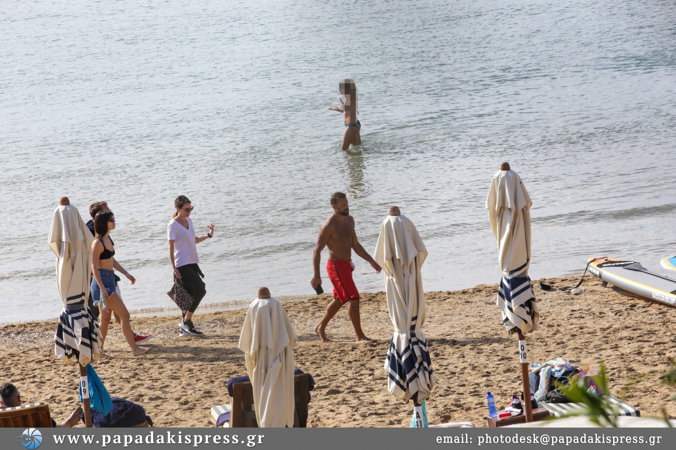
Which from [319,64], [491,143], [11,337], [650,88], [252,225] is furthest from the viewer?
[319,64]

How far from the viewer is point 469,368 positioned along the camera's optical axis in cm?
1175

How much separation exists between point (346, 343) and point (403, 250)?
644 cm

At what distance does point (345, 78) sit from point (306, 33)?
18372 millimetres

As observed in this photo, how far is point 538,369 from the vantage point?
9.73 m

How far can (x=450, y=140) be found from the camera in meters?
40.1

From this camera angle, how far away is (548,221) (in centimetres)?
2431

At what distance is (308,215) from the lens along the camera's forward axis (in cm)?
2906

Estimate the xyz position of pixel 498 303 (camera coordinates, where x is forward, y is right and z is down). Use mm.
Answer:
(8828, 1257, 615)

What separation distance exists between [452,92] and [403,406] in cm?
4256

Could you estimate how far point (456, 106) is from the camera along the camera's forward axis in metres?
47.8

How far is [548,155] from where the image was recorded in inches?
1382

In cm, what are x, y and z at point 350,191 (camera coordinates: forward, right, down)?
(3234, 35, -97)

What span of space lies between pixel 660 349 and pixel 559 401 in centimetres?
263

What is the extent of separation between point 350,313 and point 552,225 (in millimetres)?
11147

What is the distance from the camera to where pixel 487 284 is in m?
18.5

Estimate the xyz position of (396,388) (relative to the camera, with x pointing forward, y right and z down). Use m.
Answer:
(7.71, 0.40, 1.12)

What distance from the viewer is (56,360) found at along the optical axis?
14203 millimetres

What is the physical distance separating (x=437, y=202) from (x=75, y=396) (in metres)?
17.8

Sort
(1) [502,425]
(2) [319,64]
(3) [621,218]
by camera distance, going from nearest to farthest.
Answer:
(1) [502,425] < (3) [621,218] < (2) [319,64]

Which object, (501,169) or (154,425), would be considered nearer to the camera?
(501,169)

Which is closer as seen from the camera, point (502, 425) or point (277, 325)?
point (277, 325)

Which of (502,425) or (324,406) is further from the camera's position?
(324,406)
